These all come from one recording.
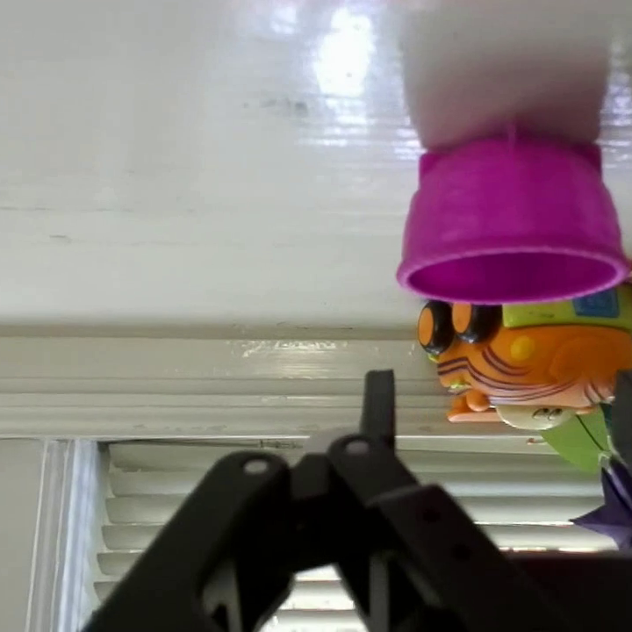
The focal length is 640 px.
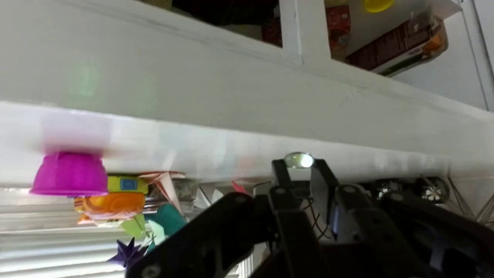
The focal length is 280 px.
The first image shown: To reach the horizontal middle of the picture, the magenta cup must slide left.
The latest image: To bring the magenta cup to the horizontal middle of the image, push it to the right.
